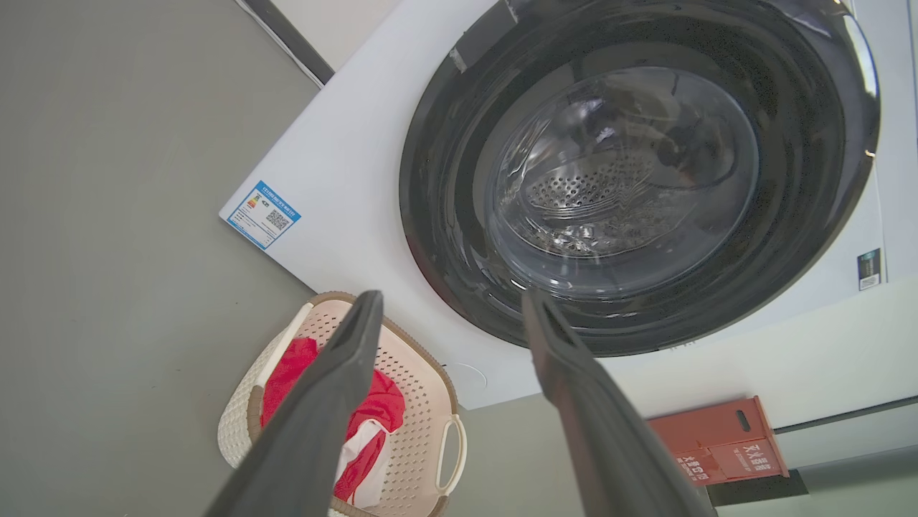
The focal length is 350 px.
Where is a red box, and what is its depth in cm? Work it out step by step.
Pixel: (718, 441)
Endpoints: (709, 405), (726, 482)
Size in the image = √((726 - 709)² + (482 - 405)²) = 79 px
Real size ≈ 28.4 cm
Distance = focal length · real size / size in the image = 350 · 28.4 / 79 = 125.8 cm
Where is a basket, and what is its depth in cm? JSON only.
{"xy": [422, 402], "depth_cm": 58.1}
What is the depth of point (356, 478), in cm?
46.0
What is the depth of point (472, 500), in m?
0.690
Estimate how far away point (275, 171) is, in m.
0.461
